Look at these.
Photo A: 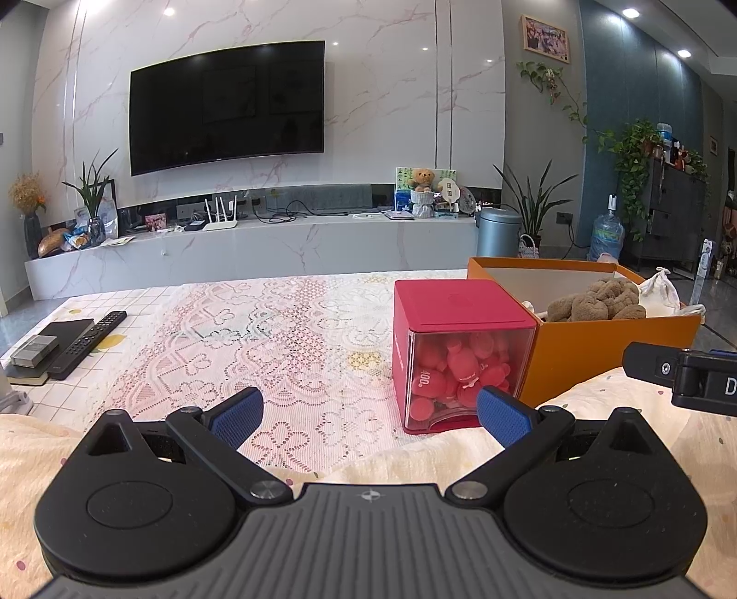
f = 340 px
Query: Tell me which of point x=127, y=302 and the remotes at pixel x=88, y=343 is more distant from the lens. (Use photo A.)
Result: Point x=127, y=302
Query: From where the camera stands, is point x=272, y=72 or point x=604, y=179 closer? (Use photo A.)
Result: Point x=272, y=72
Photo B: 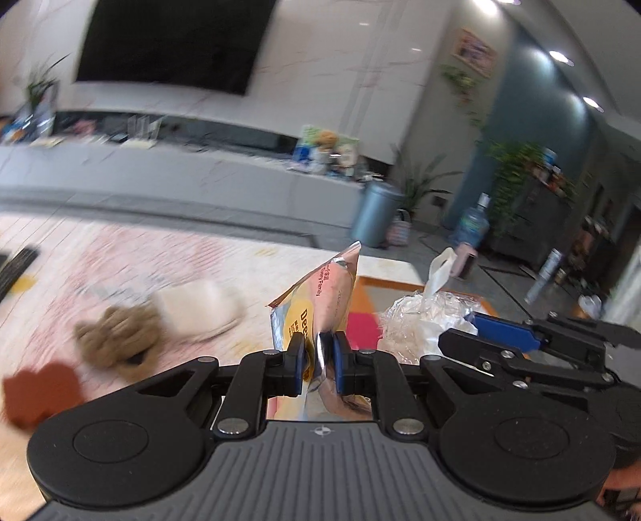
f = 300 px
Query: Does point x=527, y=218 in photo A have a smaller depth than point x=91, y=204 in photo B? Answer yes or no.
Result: No
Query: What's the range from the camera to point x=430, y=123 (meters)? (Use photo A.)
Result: 1.85 metres
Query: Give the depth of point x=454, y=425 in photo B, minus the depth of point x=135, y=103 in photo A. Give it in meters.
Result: -1.35 metres
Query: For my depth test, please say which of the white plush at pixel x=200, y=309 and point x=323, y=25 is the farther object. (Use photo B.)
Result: Point x=323, y=25
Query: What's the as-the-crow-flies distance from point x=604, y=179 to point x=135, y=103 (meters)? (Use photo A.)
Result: 3.30 metres
